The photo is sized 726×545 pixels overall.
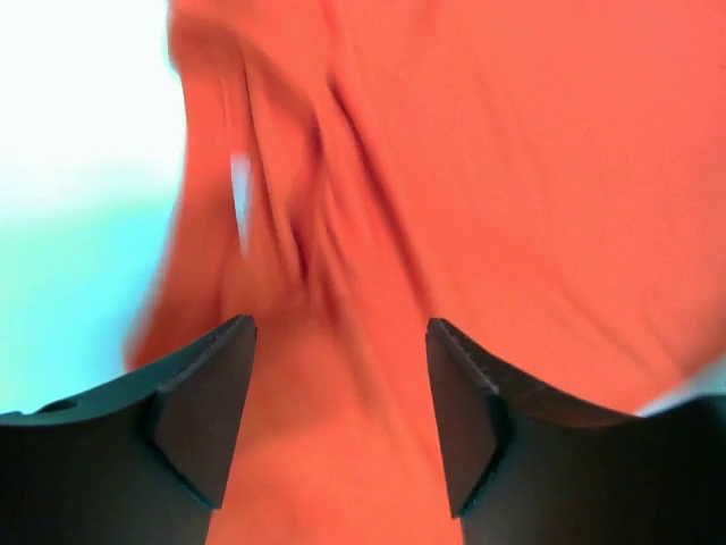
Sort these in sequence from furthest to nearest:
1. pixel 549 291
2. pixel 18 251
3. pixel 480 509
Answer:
pixel 549 291
pixel 18 251
pixel 480 509

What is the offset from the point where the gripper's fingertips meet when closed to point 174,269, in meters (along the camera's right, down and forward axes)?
(-0.077, -0.020, 0.053)

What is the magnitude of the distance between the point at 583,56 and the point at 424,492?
0.302 meters

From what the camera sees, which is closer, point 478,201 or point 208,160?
point 208,160

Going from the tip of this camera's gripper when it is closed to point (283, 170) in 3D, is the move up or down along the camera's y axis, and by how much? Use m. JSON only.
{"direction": "up", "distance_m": 0.067}

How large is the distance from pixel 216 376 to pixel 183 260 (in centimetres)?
10.6

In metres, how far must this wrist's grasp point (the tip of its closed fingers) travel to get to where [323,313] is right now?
0.091

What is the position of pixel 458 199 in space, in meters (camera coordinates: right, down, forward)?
(0.060, -0.045, 0.257)

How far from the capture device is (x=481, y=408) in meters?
0.086

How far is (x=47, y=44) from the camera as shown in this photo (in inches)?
6.58

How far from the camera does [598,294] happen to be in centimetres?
32.9

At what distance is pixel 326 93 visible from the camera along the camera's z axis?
21.0cm

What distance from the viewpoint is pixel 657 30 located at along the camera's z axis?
0.930ft

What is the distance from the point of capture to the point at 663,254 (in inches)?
13.64

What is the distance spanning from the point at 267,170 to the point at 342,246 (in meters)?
0.055

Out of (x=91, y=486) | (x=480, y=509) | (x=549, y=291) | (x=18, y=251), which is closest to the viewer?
(x=91, y=486)

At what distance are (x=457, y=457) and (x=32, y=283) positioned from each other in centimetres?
18.2

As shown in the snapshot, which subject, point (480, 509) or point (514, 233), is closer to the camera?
point (480, 509)

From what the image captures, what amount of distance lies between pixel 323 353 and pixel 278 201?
0.089 meters

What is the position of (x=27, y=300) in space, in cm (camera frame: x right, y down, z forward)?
(-13.8, 1.0, 18.5)

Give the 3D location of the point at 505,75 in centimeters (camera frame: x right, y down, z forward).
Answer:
(8.5, -11.3, 24.8)

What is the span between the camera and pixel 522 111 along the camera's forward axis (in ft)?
0.850

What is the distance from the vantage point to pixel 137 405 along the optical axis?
0.248ft

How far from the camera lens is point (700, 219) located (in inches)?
13.92

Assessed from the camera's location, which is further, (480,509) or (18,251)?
(18,251)

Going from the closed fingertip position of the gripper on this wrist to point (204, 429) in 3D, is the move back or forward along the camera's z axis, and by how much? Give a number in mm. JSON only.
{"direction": "back", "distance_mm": 46}

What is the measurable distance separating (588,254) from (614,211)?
0.116ft
